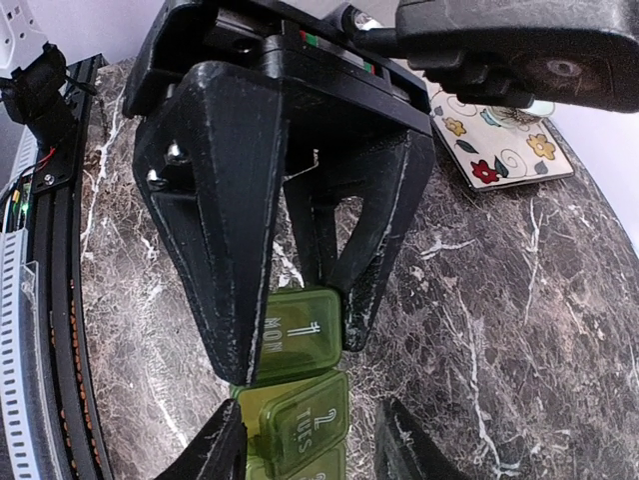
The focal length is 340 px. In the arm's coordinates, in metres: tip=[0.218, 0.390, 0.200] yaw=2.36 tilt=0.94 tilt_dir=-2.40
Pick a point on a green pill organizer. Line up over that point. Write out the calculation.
Green pill organizer: pixel (303, 327)
Going straight down, the gripper lands at: (310, 414)
Error right in the picture ≈ -0.003 m
Error up in the picture ≈ 0.028 m
Picture right, in the arm's axes = (cos(yaw), sin(yaw)) = (cos(2.36), sin(2.36)) = (-0.710, 0.704)
Picture up, in the arm's axes = (-sin(yaw), cos(yaw)) = (-0.704, -0.710)
Move = error right · picture right + error up · picture up = -0.003 · (-0.710, 0.704) + 0.028 · (-0.704, -0.710) = (-0.018, -0.022) m
New position = tip + move = (0.218, 0.390) + (-0.018, -0.022) = (0.200, 0.368) m
Length of the move = √((-0.018)² + (-0.022)²) = 0.028 m
Lined up before the move (within 0.02 m)? 0.028 ≥ 0.02, so no
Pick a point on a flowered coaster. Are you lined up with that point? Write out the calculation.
Flowered coaster: pixel (495, 155)
Going straight down, the gripper lands at: (310, 414)
Error right in the picture ≈ 0.251 m
Error up in the picture ≈ 0.284 m
Picture right, in the arm's axes = (cos(yaw), sin(yaw)) = (cos(2.36), sin(2.36)) = (-0.710, 0.704)
Picture up, in the arm's axes = (-sin(yaw), cos(yaw)) = (-0.704, -0.710)
Move = error right · picture right + error up · picture up = 0.251 · (-0.710, 0.704) + 0.284 · (-0.704, -0.710) = (-0.378, -0.025) m
New position = tip + move = (0.218, 0.390) + (-0.378, -0.025) = (-0.160, 0.365) m
Length of the move = √((-0.378)² + (-0.025)²) = 0.379 m
Lined up (within 0.02 m)? 0.379 ≥ 0.02, so no
